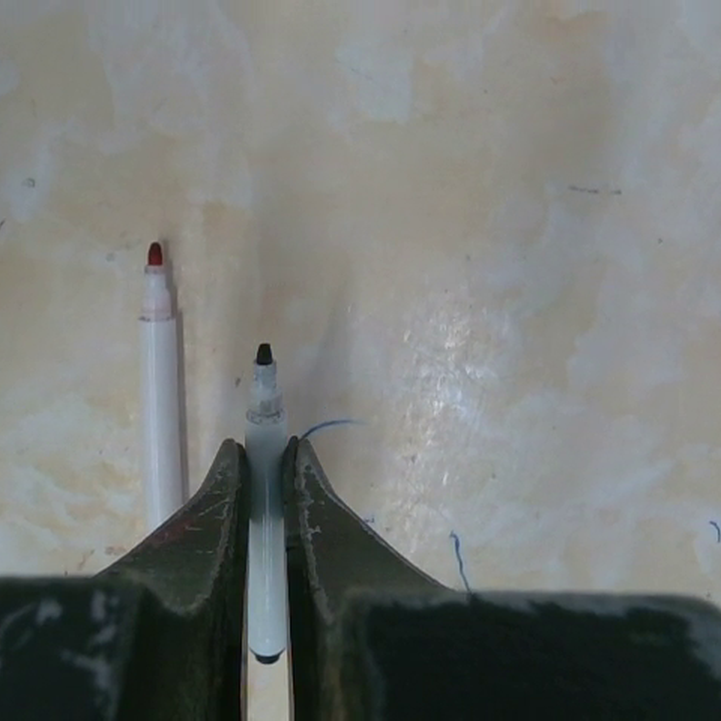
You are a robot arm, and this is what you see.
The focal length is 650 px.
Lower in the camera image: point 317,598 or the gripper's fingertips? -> Point 317,598 is lower in the camera image.
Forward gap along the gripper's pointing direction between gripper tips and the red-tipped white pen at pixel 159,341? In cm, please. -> 2.3 cm or so.
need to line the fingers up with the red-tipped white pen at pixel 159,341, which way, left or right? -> Looks like left.
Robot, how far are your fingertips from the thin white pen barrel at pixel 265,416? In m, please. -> Roughly 0.015 m.
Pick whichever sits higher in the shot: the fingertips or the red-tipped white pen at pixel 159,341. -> In the shot, the red-tipped white pen at pixel 159,341 appears higher than the fingertips.
